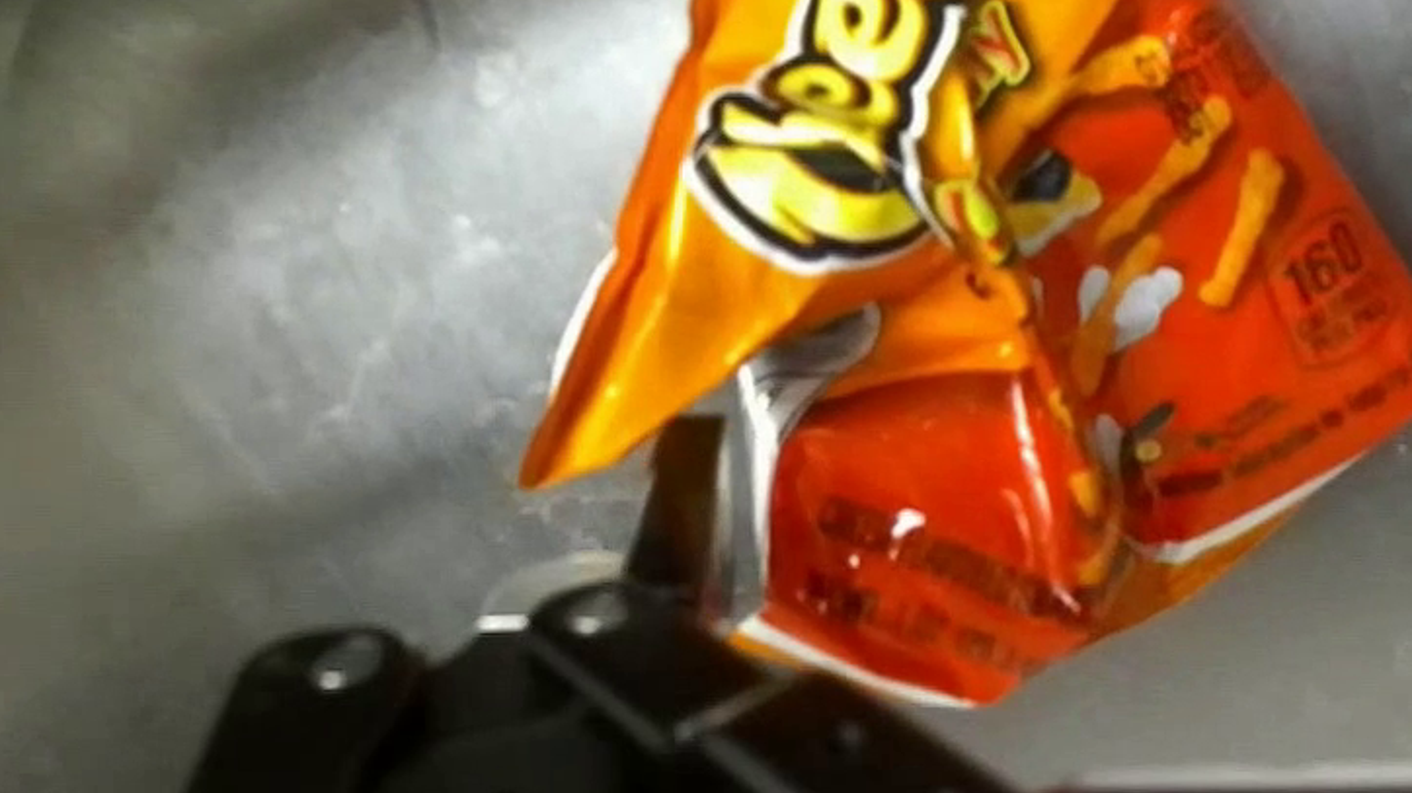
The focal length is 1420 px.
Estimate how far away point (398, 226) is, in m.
0.230
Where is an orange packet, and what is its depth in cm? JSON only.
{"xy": [948, 164], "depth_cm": 15.0}
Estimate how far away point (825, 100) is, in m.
0.157
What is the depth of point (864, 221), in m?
0.160
